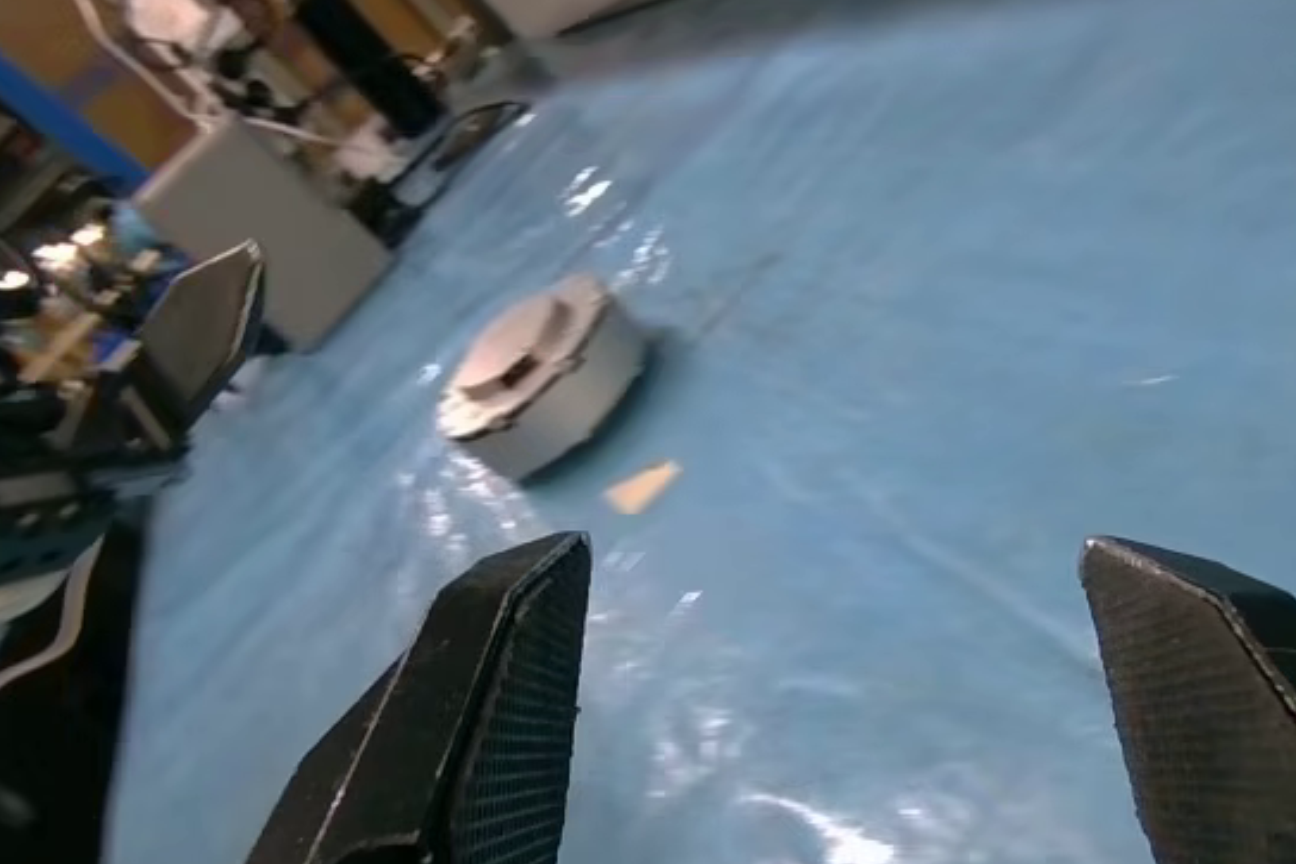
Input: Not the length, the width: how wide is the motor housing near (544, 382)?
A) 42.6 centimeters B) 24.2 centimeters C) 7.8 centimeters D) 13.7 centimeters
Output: C
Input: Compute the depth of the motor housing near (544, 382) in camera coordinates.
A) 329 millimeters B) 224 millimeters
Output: A
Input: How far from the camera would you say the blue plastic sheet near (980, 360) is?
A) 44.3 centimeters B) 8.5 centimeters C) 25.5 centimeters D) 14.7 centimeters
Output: C
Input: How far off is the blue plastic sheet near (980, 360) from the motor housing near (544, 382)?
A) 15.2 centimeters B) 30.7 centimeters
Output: A
